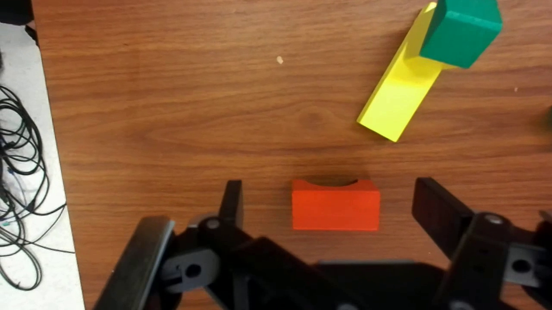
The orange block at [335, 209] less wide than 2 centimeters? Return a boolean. false
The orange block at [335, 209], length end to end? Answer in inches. Around 2.4 inches long.
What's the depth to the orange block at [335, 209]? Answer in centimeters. Close to 22.0 centimeters.
